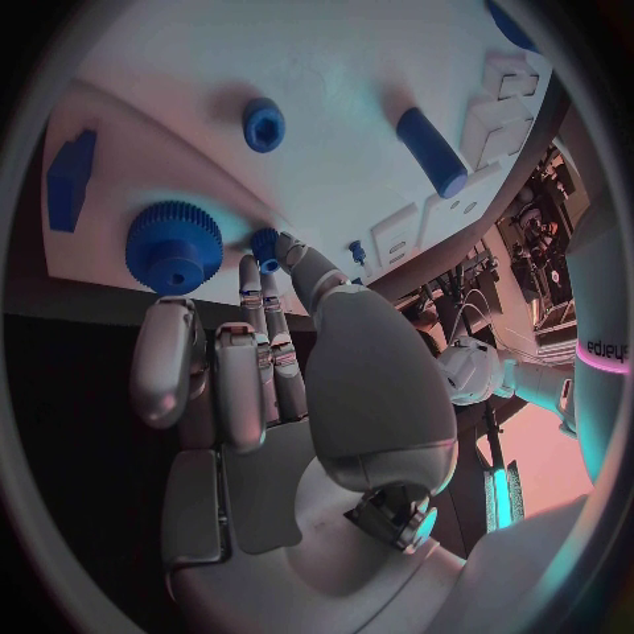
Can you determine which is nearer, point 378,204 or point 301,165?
point 301,165

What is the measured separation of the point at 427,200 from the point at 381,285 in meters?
0.23

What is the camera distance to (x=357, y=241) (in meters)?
0.18

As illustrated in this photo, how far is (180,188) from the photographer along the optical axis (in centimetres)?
6.5

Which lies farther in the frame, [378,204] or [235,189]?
[378,204]

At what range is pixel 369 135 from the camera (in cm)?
7.0

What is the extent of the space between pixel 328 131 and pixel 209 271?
99 millimetres

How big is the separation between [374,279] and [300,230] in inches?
8.71

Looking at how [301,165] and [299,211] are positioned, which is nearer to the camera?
[301,165]

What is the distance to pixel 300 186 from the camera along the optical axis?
92 mm

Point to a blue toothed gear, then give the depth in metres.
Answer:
[175, 246], 0.076 metres

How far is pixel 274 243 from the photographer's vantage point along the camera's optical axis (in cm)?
11.8

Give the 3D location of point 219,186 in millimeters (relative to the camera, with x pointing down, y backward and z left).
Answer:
(-54, -76, 48)

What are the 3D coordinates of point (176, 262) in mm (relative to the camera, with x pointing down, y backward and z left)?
(-23, -78, 73)

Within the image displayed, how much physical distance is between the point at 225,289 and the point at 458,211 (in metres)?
0.29

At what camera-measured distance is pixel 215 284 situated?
0.491ft

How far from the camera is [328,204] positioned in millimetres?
114

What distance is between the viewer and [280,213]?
105 millimetres
